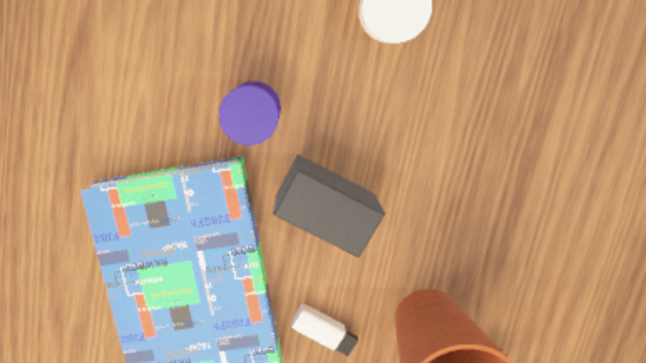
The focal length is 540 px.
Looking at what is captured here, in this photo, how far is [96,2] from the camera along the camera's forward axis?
0.383 metres

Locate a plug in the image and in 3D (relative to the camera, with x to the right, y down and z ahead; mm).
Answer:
(323,330), at (-1, 119, 438)

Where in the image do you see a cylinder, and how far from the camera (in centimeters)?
(250,112), 35.9 centimeters

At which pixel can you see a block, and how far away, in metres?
(328, 206), 0.371 metres

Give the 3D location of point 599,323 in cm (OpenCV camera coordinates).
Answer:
(22.2, 11.5, 46.3)

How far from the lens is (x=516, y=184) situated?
16.99 inches

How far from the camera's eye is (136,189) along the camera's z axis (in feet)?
1.291

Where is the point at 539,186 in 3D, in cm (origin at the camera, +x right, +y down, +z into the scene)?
(16.4, 0.4, 43.3)

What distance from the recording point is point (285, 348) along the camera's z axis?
457 millimetres

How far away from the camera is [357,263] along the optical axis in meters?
0.441

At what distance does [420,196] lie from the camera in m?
0.430

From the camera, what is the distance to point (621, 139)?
427 millimetres

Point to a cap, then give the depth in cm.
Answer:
(395, 7), 37.2 cm

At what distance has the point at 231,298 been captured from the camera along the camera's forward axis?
16.45 inches

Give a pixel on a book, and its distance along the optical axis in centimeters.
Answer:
(184, 276), 41.2 centimeters
